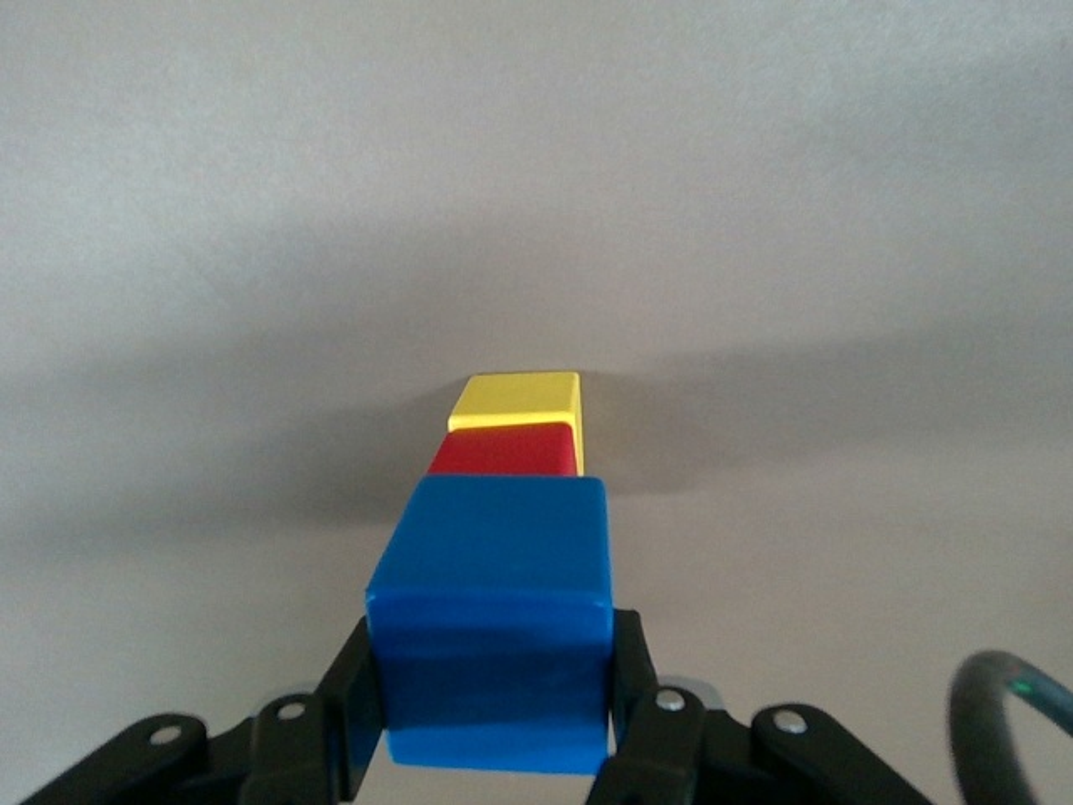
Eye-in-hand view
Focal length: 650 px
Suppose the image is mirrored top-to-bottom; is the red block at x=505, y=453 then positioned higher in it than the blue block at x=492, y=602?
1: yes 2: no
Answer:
2: no
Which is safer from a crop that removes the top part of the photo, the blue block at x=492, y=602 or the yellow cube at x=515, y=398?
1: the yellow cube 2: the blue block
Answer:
2: the blue block
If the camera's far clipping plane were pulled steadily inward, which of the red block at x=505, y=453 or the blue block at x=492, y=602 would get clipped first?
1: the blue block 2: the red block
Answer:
2: the red block
